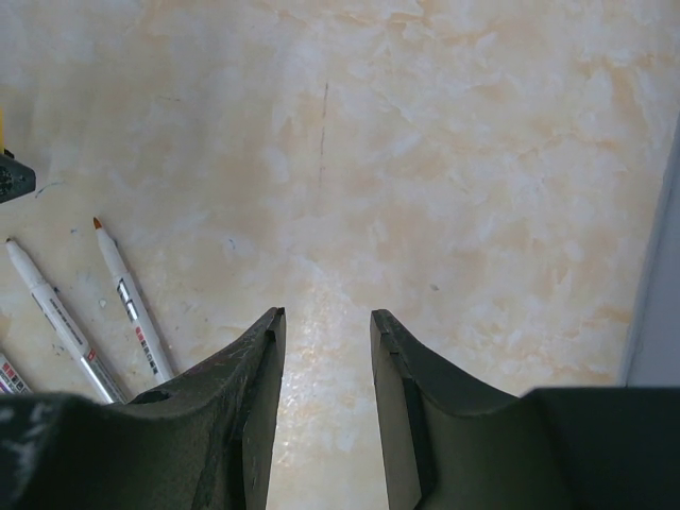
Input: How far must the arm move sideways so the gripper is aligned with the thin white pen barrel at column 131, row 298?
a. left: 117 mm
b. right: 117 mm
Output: a.
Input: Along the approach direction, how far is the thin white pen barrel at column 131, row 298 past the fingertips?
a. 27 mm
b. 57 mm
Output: b.
